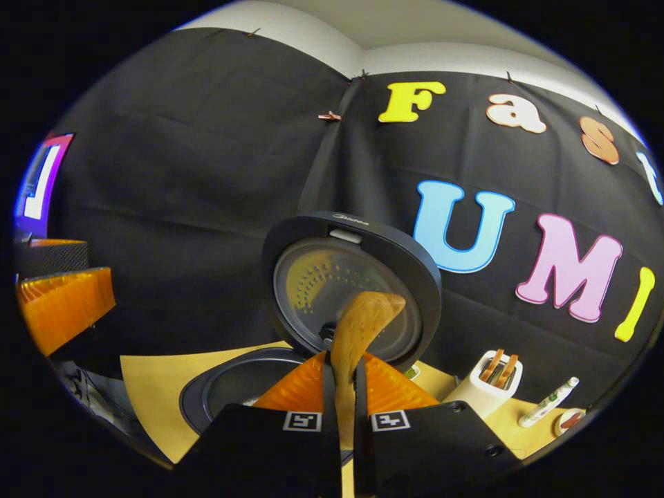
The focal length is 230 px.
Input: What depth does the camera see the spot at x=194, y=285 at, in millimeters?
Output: 860
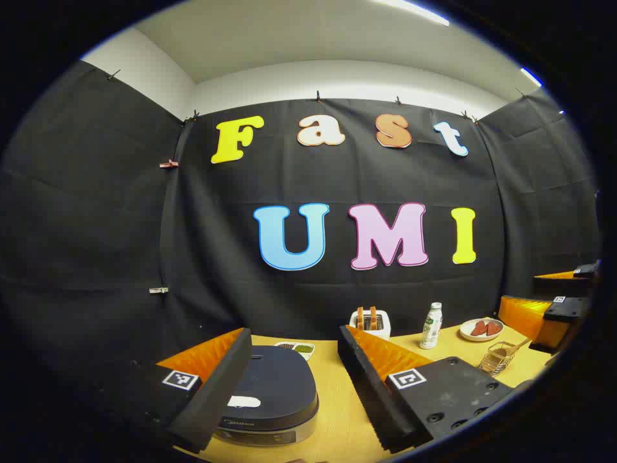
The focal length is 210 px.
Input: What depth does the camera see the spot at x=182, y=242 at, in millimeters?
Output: 895
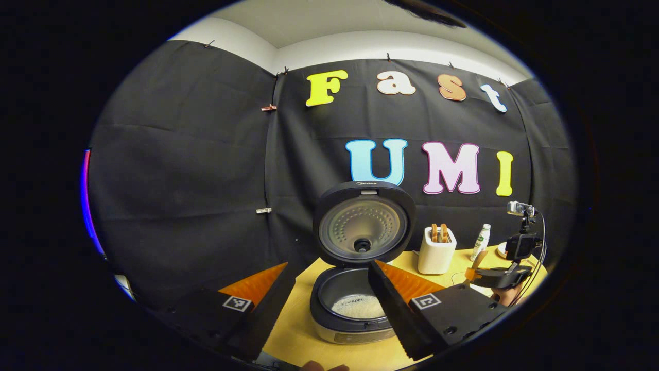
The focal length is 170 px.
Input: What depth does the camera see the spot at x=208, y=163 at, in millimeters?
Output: 621
